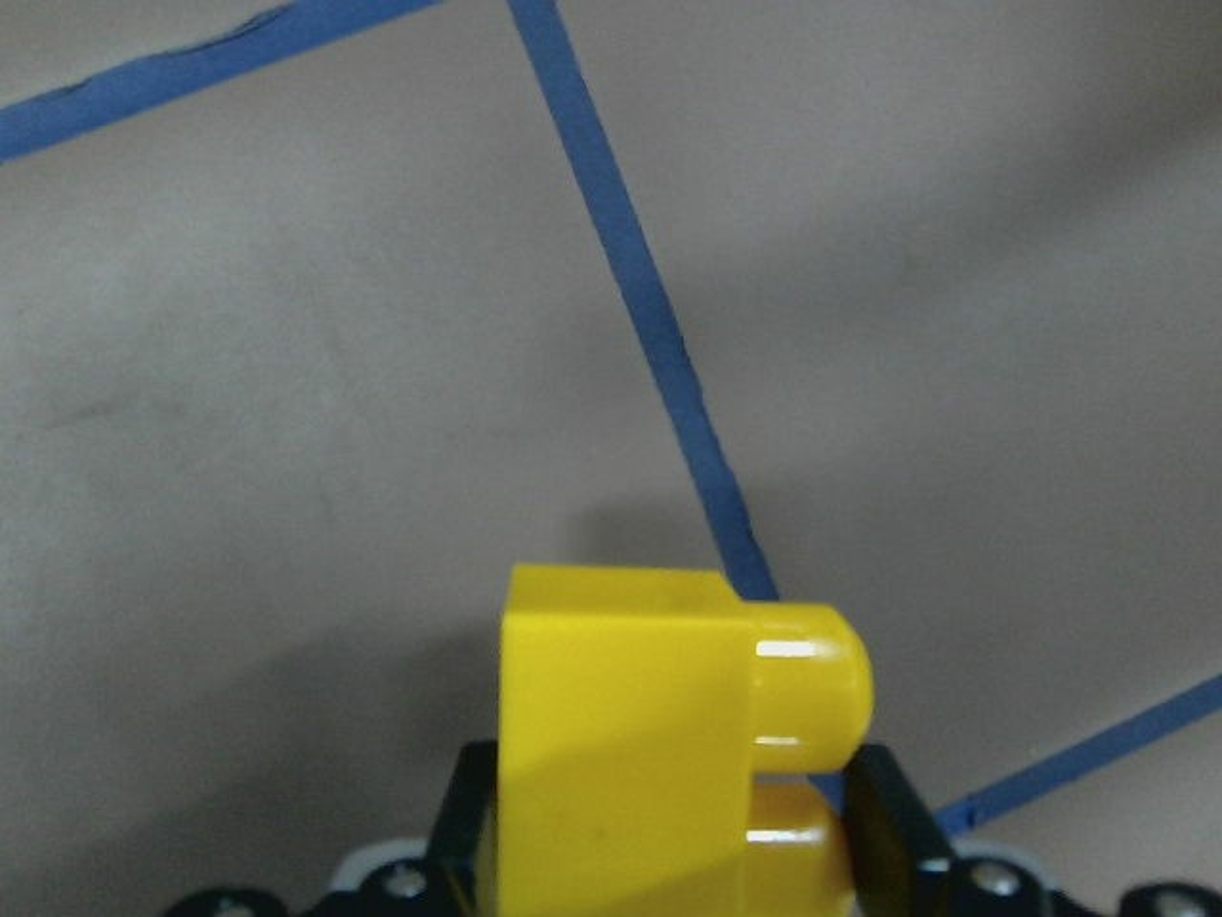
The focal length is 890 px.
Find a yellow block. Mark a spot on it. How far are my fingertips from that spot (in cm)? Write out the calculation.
Where the fingertips would meet: pixel (684, 779), depth ~ 16.0 cm
Yellow block: pixel (655, 688), depth ~ 12.8 cm
Forward = object depth - fingertip depth = 12.8 - 16.0 = -3.2 cm
Right of the fingertips ~ -0.7 cm
Down from the fingertips ~ -2.5 cm
Distance = sqrt(forward**2 + right**2 + down**2) = sqrt((-3.2)**2 + (-0.7)**2 + (-2.5)**2) = 4.1 cm
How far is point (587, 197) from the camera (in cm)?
20.5
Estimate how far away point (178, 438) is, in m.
0.20
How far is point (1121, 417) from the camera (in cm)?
23.3
